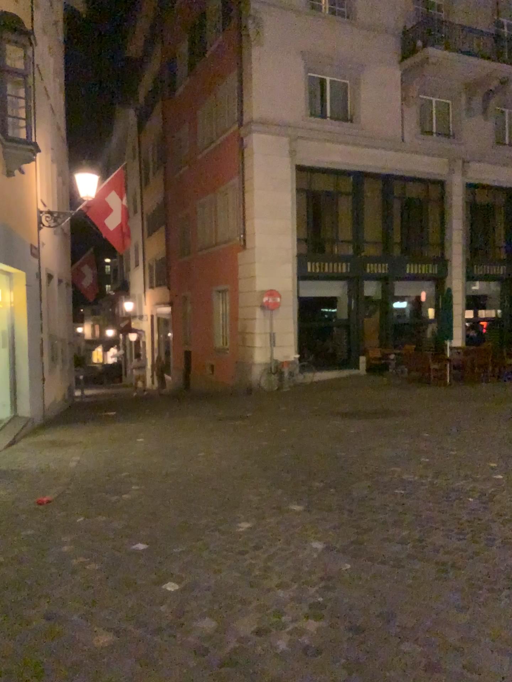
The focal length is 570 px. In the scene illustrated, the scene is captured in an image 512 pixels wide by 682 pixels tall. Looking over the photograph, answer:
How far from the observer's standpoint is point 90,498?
4.92 metres

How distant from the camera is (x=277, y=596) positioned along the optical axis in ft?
10.2

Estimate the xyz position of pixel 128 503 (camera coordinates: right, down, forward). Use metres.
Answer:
(-1.06, 1.42, 4.77)

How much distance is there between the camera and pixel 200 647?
2.66 m

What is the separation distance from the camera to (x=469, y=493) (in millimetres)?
4789

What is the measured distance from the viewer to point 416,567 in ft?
11.2

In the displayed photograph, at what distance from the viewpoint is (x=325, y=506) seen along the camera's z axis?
459 centimetres

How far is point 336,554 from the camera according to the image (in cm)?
365

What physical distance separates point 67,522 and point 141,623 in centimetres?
170

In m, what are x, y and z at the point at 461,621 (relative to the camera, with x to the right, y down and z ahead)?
(1.02, 1.43, 2.83)

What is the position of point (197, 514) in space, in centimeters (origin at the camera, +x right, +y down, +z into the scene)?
(-45, 142, 448)

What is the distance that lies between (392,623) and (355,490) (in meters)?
2.16

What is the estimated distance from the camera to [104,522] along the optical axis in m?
4.32

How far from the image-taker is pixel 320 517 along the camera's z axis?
4.35m
